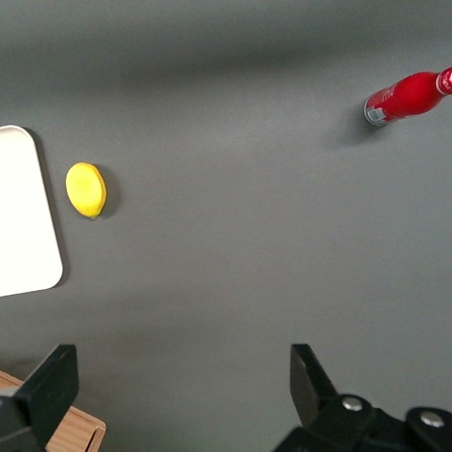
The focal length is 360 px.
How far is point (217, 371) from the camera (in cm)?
63.3
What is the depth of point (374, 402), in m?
0.643
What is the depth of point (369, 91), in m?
0.577
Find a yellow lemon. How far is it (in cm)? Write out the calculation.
Pixel: (87, 188)
Edges: (77, 163), (95, 216)
Size in the image = √((95 - 77)² + (216 - 163)²) = 56 px
Physical size ≈ 8.6 cm
Distance from the camera = focal length × physical size / size in the image = 360 × 8.6 / 56 = 55.3 cm
